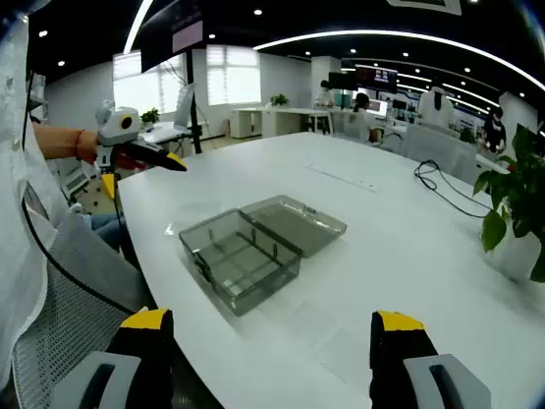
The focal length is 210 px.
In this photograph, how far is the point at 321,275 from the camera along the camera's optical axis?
11.24 inches

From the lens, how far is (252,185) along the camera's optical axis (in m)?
0.575

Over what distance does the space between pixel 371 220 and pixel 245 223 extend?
0.266m

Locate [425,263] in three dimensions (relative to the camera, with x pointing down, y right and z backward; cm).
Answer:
(10.0, 27.4, -28.6)

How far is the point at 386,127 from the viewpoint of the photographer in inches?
95.03

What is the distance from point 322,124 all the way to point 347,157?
363.0 cm

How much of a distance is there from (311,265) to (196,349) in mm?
204

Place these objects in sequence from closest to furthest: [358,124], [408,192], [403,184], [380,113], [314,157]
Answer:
[408,192]
[403,184]
[314,157]
[358,124]
[380,113]

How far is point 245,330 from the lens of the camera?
0.210 meters

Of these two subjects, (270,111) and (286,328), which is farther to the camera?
(270,111)

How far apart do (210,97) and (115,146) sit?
17.592 feet

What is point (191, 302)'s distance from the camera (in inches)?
9.53

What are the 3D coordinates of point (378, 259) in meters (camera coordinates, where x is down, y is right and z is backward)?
(0.089, 0.179, -0.309)

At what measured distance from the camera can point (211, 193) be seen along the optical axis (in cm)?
53.4

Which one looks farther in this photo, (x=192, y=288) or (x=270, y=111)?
(x=270, y=111)

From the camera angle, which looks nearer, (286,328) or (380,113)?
(286,328)

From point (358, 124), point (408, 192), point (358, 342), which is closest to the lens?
point (358, 342)

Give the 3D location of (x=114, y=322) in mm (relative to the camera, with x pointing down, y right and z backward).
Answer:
(117, -164, -141)

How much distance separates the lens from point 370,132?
1954mm

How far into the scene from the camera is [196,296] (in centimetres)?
25.2

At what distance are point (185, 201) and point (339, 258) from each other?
393 mm

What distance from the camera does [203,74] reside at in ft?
14.379

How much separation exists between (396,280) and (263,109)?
4.387 metres
